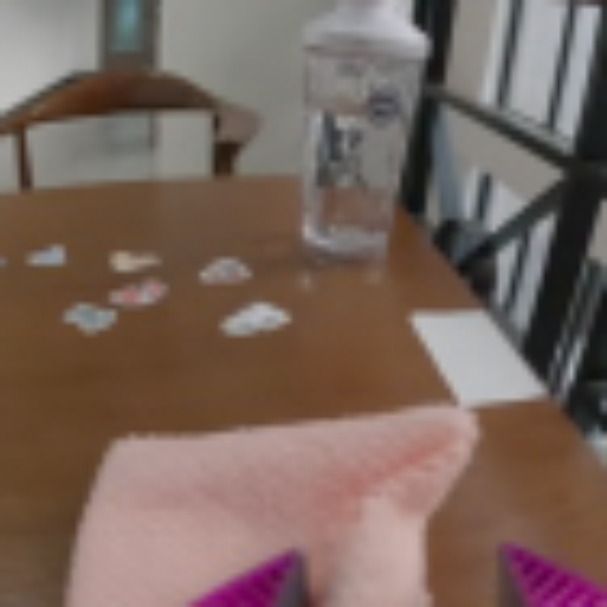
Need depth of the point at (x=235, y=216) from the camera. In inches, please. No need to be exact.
Depth: 22 inches.

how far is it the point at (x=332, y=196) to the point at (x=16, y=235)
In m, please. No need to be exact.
I'd say 0.32 metres.

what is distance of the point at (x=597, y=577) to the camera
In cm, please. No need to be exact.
21 centimetres, roughly.

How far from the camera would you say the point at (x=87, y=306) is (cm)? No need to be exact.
39 centimetres or so.

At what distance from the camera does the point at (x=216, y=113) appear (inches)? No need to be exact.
Approximately 44 inches.

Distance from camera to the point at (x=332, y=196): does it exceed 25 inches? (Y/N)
N

